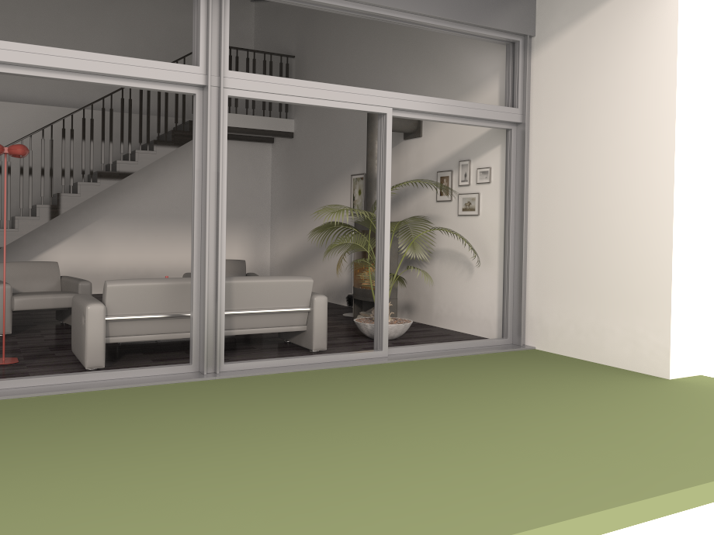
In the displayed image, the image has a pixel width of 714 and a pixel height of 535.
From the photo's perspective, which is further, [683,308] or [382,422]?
[683,308]

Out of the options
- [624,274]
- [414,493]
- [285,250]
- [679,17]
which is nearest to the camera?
[414,493]

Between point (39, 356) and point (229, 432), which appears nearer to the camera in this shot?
point (229, 432)

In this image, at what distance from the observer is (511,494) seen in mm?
3063

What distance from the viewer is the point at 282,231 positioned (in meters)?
12.2

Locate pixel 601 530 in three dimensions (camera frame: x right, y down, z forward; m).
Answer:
(1.02, 1.09, 2.91)

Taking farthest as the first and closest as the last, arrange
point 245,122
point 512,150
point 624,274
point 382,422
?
point 245,122 → point 512,150 → point 624,274 → point 382,422

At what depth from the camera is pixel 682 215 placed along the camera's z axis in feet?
17.9

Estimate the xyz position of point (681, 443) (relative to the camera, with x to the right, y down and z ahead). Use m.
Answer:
(1.78, 0.97, 3.83)

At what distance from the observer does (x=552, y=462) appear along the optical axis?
3.49 metres

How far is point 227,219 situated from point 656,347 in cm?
836

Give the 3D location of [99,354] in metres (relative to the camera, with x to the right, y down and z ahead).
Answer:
(-2.00, 0.68, 5.37)

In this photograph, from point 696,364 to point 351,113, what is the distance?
19.6 ft

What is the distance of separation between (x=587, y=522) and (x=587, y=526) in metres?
0.02

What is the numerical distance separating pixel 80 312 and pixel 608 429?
13.1 ft

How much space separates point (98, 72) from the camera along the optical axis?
15.7 ft

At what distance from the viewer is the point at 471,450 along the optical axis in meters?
3.66

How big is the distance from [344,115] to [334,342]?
14.4 feet

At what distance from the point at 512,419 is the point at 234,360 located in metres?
2.63

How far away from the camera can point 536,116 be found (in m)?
6.69

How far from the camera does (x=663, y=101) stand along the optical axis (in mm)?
5457

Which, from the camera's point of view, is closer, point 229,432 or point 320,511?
point 320,511

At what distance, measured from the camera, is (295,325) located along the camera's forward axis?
6328 millimetres
